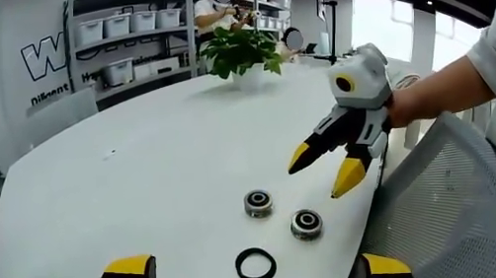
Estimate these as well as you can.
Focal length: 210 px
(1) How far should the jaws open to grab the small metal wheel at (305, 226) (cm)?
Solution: 4.2
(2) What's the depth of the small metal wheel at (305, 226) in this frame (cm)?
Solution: 25.8
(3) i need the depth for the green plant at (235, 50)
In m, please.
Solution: 0.784
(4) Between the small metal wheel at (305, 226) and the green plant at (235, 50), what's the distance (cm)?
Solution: 78.4
